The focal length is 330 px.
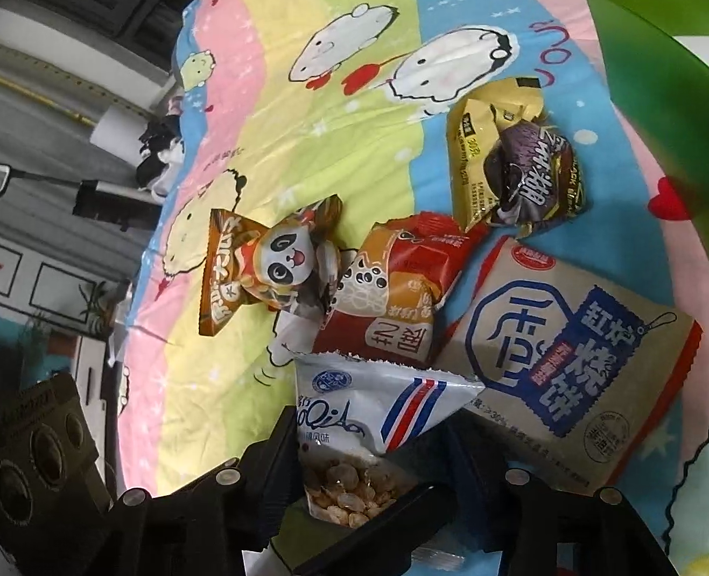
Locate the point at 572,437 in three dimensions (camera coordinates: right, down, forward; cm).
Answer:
(6.5, 4.3, 7.6)

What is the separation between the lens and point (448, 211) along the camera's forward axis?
6.01 inches

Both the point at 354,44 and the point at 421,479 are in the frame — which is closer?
the point at 421,479

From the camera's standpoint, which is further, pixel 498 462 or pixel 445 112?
pixel 445 112

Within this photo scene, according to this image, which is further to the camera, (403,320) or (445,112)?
(445,112)

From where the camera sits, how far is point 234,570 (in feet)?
0.143

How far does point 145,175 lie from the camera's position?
1.870 feet

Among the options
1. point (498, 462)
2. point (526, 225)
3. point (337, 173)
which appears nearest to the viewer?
point (498, 462)

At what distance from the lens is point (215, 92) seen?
451 mm

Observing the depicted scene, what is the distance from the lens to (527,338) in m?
0.098

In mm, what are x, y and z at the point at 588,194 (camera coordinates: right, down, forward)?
(98, -43, 112)

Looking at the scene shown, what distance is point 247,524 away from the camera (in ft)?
0.199

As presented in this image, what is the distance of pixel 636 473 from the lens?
0.064 metres

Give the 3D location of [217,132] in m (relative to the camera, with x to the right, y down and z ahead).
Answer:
(-0.205, -0.239, 0.432)

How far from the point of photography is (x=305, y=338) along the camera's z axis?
177mm

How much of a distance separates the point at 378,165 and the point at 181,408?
241mm

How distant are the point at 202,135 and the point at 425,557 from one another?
573 millimetres

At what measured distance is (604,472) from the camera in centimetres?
6.6

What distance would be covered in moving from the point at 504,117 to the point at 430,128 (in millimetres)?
91

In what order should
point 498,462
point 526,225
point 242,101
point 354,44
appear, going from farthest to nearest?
point 242,101, point 354,44, point 526,225, point 498,462

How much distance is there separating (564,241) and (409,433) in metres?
0.094

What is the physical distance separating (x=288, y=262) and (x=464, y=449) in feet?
0.387

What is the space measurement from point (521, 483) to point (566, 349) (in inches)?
1.79
